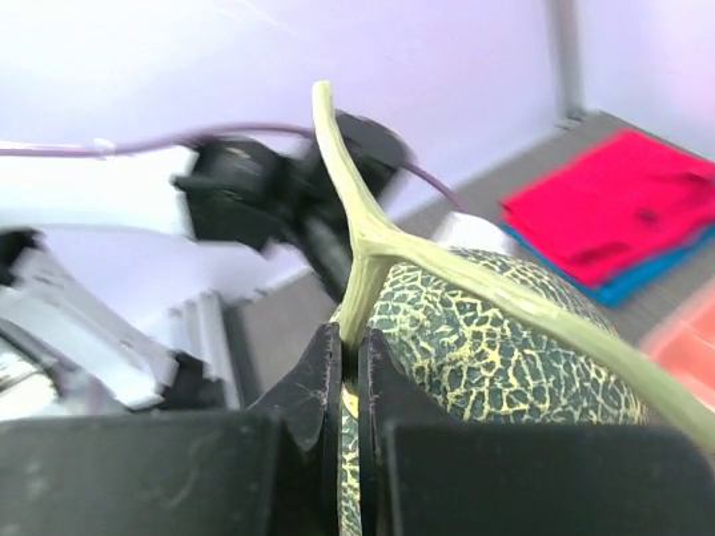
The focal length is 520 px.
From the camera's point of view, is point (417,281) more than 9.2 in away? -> No
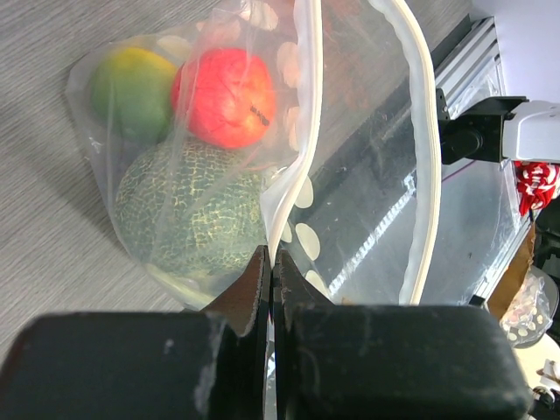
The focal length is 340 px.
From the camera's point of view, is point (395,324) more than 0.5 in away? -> Yes
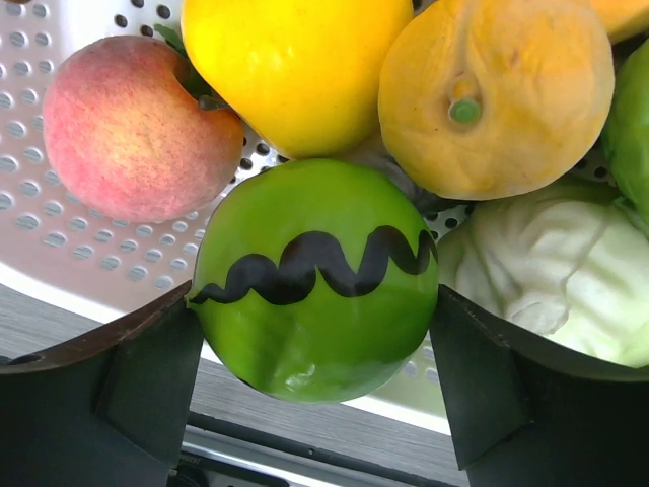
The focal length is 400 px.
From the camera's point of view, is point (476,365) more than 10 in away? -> No
